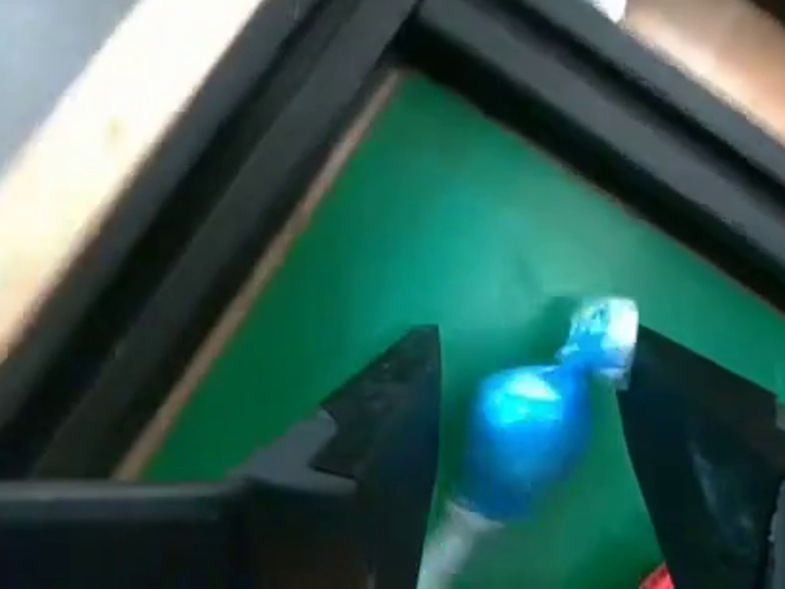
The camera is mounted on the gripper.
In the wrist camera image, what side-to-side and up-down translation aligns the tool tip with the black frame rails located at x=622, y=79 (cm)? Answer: 1.5 cm to the right / 4.5 cm up.
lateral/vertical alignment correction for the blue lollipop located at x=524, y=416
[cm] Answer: 0.3 cm to the left / 0.5 cm down.
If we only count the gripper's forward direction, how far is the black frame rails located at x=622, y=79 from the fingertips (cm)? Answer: 1.7 cm.
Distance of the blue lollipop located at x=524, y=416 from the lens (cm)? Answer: 10.0 cm.
